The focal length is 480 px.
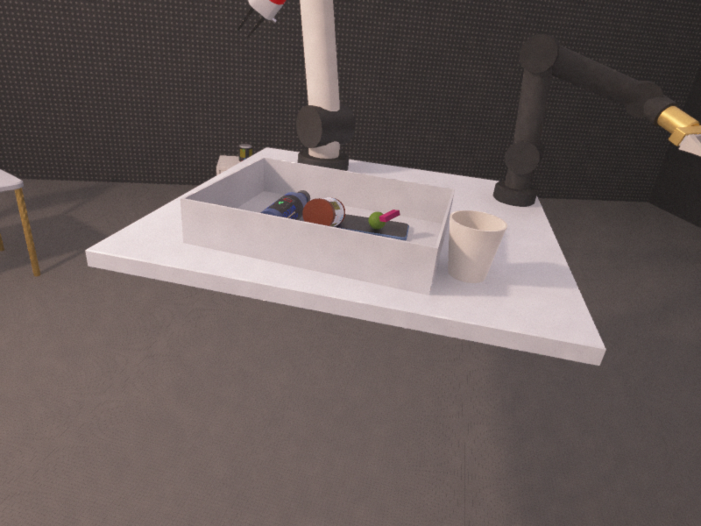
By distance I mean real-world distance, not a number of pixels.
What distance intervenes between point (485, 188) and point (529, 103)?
0.794 ft

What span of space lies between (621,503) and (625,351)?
0.900 m

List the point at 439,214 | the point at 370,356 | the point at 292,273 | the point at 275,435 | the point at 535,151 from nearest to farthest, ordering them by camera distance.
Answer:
the point at 292,273 → the point at 439,214 → the point at 535,151 → the point at 275,435 → the point at 370,356

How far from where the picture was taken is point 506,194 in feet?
3.625

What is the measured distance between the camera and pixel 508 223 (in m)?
0.998

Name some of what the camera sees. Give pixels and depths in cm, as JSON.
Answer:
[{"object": "bottle", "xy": [324, 211], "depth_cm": 77.5}, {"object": "cup", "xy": [473, 244], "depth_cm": 70.6}]

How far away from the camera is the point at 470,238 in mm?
702

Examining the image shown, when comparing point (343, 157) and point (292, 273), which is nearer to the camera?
point (292, 273)

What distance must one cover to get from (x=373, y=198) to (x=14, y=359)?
1568mm

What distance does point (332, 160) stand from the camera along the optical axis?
1186mm

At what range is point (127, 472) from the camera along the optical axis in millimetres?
1379

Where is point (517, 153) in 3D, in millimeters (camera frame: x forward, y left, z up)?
(1068, -370, 242)

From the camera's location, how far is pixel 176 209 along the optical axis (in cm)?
90.1

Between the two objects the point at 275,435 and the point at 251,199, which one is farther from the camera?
the point at 275,435

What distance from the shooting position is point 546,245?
35.76 inches

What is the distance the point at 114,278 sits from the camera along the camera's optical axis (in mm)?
2332

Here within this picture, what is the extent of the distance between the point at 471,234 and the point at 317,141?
579 millimetres

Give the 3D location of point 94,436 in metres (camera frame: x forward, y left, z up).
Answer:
(1.482, 0.788, -0.532)
